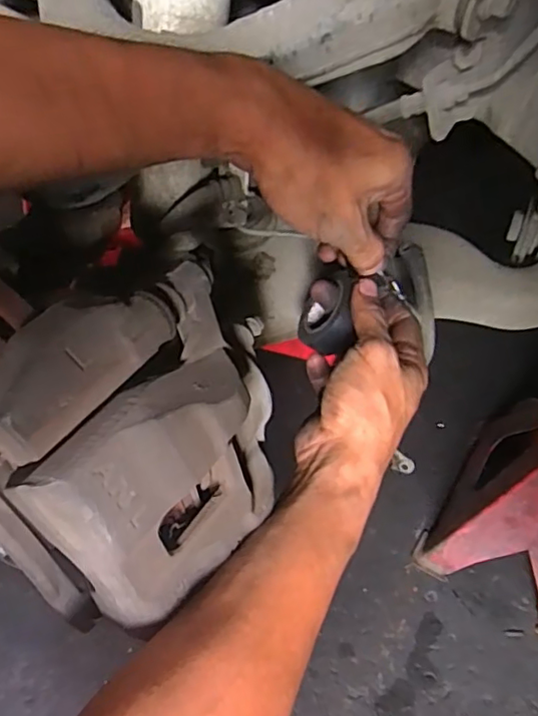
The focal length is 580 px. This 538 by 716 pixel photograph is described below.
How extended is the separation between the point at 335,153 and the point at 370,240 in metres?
0.058

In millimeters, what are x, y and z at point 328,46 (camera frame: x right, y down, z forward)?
(32, -164, 345)

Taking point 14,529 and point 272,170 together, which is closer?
point 14,529

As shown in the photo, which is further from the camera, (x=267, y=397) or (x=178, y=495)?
(x=267, y=397)

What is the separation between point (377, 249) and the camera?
1.189 ft

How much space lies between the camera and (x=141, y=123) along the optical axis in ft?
0.885

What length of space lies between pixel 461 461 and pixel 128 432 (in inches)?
26.49

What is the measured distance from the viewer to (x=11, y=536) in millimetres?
264

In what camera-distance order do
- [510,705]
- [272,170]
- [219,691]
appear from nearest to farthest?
[219,691]
[272,170]
[510,705]

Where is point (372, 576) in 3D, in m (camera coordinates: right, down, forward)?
(0.127, 0.270, 0.681)

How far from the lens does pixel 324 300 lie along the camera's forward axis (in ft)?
1.375

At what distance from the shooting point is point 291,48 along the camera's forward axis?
34.0 cm

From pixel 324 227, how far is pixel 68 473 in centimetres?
19.3

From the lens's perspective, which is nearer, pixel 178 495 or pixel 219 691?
pixel 219 691

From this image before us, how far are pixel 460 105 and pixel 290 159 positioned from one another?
19.2 centimetres

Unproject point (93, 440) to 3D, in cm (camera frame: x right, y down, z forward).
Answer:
(-7.2, 3.5, 23.6)

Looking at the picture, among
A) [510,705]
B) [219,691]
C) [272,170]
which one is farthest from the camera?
[510,705]

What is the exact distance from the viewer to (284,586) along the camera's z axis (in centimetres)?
26.6

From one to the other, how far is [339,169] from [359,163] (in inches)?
0.48

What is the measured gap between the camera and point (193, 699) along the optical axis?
21.9 centimetres

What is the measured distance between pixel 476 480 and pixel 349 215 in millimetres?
497

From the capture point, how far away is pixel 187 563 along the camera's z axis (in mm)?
275

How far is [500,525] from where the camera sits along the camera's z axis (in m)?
0.623
